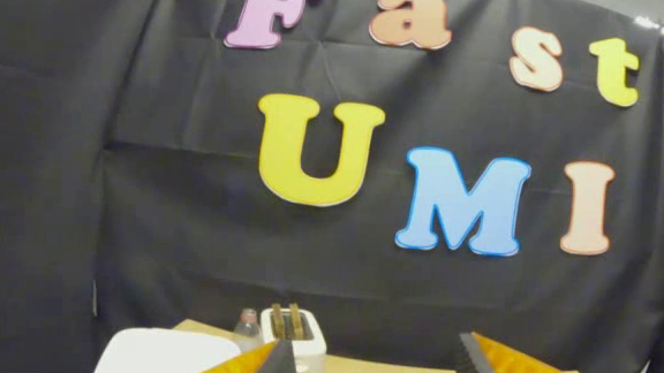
Q: Where along the depth axis is the white rice cooker near (151, 363), counting from the camera in centimeters? Number only.
A: 54.9
Q: how far away is the spot at pixel (551, 217) from the camera in this shot
Answer in centimeters. Number only.
A: 92.3
Q: Quick one: depth of the spot at pixel (514, 96) in centimeters? Number only.
A: 94.2
